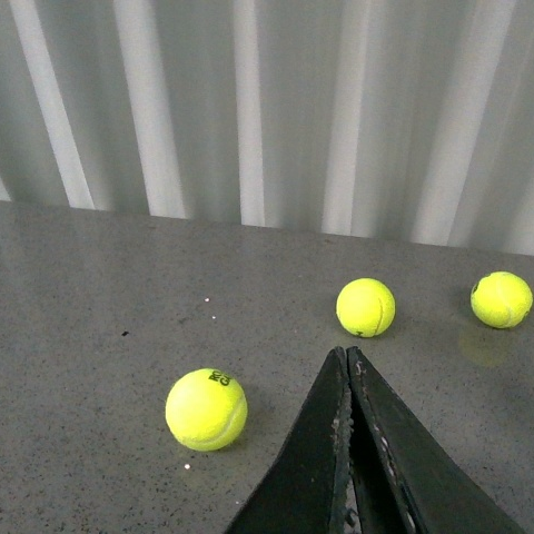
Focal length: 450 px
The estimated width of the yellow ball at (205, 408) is 63mm.
